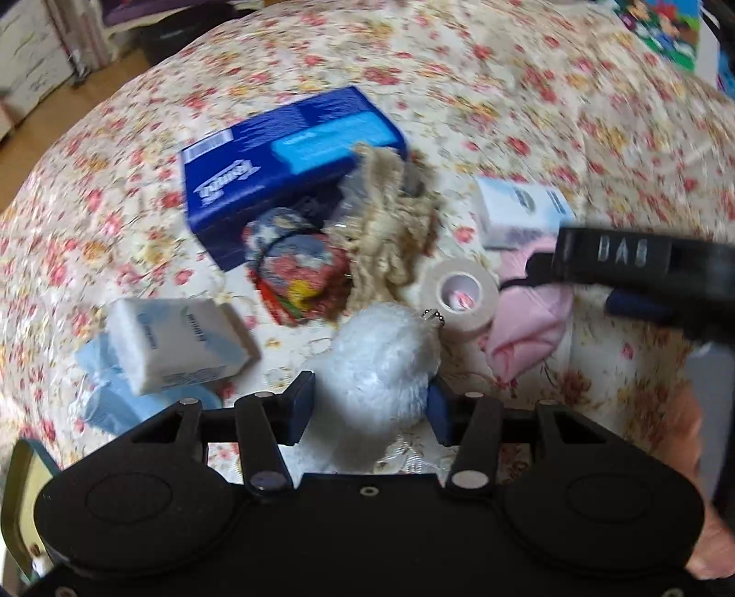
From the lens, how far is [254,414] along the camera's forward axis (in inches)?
3.45

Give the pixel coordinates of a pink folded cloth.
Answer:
[528,326]

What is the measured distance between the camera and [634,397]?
18.5cm

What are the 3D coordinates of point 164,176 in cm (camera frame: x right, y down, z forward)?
(-19.5, -11.7, 26.8)

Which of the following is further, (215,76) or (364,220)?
(215,76)

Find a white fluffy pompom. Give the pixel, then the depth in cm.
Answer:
[383, 363], 12.3 cm

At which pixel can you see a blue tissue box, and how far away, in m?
(285, 160), 0.196 m

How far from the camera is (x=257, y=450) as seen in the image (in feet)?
0.227

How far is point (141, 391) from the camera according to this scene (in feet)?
0.451

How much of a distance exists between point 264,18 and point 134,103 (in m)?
0.279

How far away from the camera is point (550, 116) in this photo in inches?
13.00

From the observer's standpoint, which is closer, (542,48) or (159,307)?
(159,307)

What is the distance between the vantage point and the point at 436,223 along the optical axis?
0.239 metres

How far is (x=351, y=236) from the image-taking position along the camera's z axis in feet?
0.615

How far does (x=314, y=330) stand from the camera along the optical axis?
0.684 feet

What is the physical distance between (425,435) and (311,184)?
0.164 meters

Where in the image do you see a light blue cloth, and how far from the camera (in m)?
[110, 395], 0.142 m

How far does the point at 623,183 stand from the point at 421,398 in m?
0.344

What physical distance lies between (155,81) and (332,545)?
0.574 metres

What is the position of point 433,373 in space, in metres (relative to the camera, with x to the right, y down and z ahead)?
(0.024, 0.029, 0.131)

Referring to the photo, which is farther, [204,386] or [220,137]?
[220,137]
